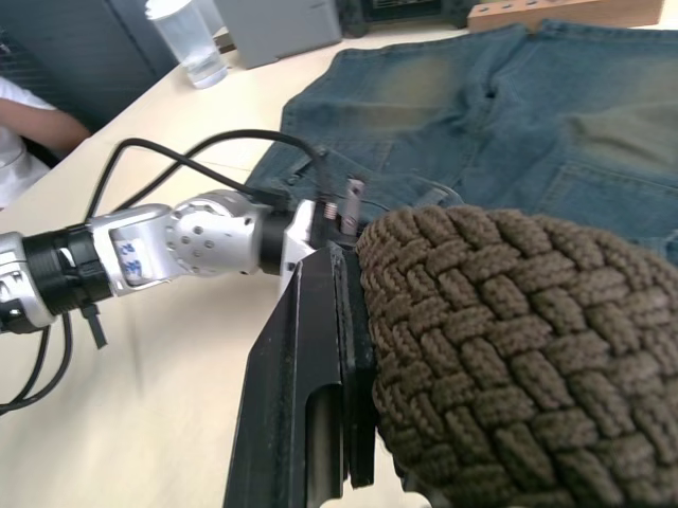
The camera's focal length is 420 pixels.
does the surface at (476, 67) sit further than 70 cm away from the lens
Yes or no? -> no
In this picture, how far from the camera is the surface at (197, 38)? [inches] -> Looks like 26.2 in.
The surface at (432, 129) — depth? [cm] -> Looks like 42.5 cm.
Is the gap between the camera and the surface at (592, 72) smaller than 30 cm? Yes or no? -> no
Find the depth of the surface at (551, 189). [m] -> It's 0.320 m away.
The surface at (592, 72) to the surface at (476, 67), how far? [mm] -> Straight line: 116 mm.
